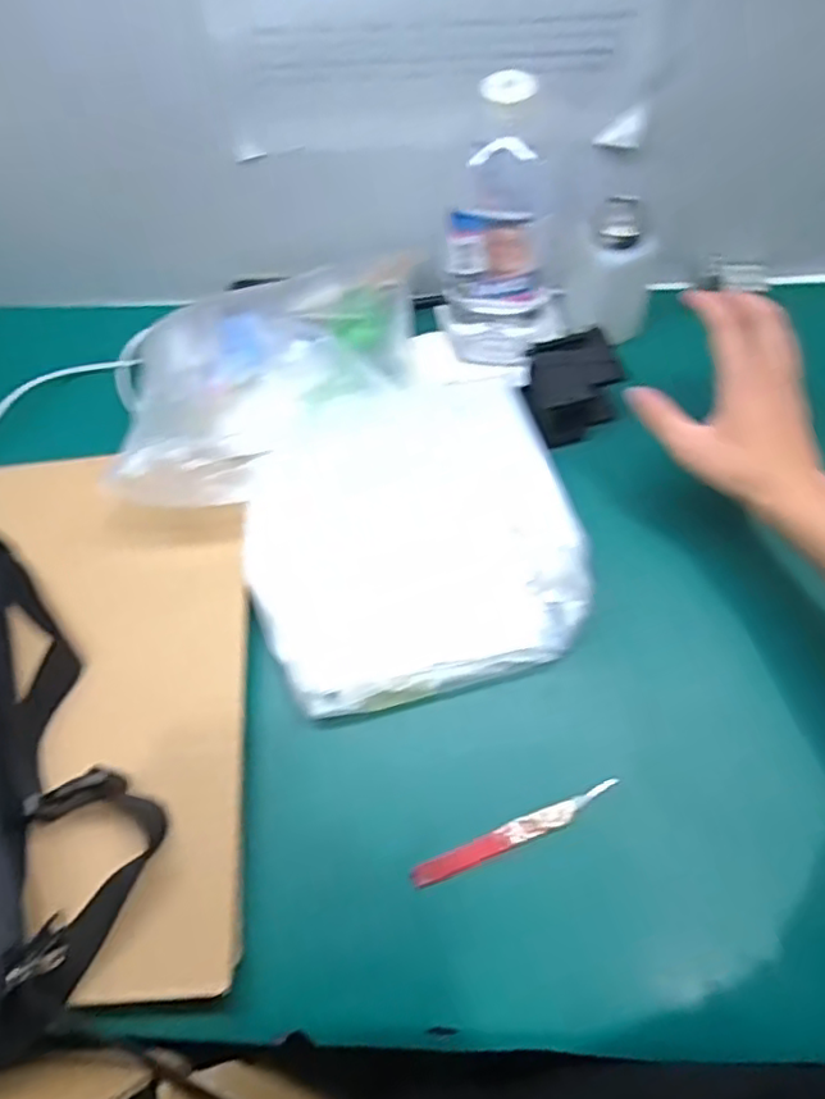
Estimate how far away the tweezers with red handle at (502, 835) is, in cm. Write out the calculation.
Edges: (410, 877), (617, 784)
Actual span ≈ 14.9 cm
Span in pixels = sqrt((617 - 410)^2 + (877 - 784)^2) = 227 px
Focal length ≈ 730 px
Distance = focal length * actual span / span in pixels = 730 * 14.9 / 227 = 47.9 cm
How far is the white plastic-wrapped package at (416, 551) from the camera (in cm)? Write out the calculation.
Edges: (247, 587), (567, 495)
Actual span ≈ 25.7 cm
Span in pixels = sqrt((567 - 247)^2 + (587 - 495)^2) = 333 px
Distance = focal length * actual span / span in pixels = 730 * 25.7 / 333 = 56.3 cm
